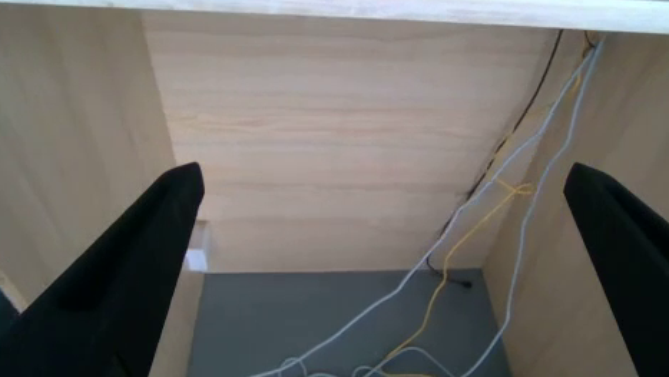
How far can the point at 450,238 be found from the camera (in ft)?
3.782

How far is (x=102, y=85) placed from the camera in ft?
2.032

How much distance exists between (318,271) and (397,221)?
25.9 centimetres

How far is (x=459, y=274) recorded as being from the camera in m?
1.229

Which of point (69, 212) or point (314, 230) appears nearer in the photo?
point (69, 212)

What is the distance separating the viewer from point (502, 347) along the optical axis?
1119mm

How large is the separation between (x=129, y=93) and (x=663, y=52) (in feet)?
2.483

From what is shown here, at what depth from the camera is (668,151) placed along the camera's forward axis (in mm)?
641

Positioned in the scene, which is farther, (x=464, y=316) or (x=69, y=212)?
(x=464, y=316)

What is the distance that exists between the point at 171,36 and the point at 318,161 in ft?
1.170

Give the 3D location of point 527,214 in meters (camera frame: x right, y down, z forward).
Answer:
(0.416, 0.059, 1.011)

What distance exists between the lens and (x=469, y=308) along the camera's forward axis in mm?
1170

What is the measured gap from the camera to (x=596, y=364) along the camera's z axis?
2.594 ft

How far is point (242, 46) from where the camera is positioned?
782mm

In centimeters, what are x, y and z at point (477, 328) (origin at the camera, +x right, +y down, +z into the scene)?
(34.8, 34.5, 114.0)

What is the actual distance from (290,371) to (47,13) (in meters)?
0.837

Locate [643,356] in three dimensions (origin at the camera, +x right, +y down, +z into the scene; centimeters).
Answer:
(6.3, 3.4, 9.4)

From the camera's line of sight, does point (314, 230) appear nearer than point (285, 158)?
No

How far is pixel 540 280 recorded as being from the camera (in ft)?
3.170

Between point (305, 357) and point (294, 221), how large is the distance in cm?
30.9

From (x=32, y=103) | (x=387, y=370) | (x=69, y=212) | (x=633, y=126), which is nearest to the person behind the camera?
(x=32, y=103)

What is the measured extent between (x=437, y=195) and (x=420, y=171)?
90 millimetres

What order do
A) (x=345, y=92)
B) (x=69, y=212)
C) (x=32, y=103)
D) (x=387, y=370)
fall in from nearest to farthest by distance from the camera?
1. (x=32, y=103)
2. (x=69, y=212)
3. (x=345, y=92)
4. (x=387, y=370)
